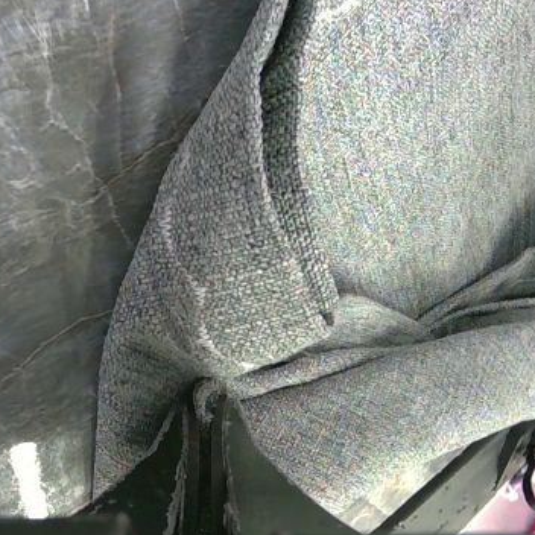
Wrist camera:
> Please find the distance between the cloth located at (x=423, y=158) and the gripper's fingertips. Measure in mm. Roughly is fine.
96 mm
